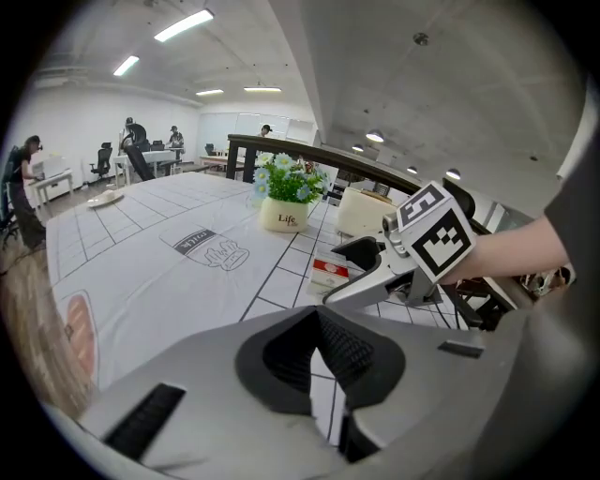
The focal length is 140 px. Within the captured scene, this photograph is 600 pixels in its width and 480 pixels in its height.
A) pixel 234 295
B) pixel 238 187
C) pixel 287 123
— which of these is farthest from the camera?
pixel 287 123

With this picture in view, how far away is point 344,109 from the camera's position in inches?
125.09

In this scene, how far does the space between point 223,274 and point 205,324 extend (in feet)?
0.261

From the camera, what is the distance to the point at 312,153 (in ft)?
2.368

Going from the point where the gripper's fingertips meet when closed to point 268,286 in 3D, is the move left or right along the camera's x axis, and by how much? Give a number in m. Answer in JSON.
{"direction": "left", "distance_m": 0.068}

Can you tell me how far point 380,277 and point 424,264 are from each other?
0.047 metres

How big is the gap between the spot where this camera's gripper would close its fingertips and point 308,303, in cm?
8.6

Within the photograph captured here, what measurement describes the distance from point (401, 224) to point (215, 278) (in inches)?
9.58

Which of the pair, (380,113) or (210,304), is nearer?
(210,304)

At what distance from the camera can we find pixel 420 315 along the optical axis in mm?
201

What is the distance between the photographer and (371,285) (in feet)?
0.461

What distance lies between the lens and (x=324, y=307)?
0.103m

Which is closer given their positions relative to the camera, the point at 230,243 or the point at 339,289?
the point at 339,289

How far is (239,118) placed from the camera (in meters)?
3.685

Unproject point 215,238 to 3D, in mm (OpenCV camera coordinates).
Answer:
(-187, 5, 246)

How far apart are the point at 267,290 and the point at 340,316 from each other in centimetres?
12.9

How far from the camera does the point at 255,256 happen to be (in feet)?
0.783

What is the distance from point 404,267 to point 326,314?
94mm

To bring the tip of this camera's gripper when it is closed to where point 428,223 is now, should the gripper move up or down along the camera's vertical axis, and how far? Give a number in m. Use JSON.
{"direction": "up", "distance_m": 0.064}

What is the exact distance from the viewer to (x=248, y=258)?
0.230 m

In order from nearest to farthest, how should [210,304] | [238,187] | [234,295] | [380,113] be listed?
[210,304] < [234,295] < [238,187] < [380,113]

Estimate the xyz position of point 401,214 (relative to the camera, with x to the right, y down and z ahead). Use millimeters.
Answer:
(104, -25, 145)

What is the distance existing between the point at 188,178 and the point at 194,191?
0.252 m

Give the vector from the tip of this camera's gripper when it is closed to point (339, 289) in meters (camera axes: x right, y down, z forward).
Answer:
(0.026, 0.009, 0.049)

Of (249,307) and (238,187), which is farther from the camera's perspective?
(238,187)

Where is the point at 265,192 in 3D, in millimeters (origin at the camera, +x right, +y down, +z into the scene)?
(-85, -83, 255)

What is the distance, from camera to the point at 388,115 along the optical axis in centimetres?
283.3
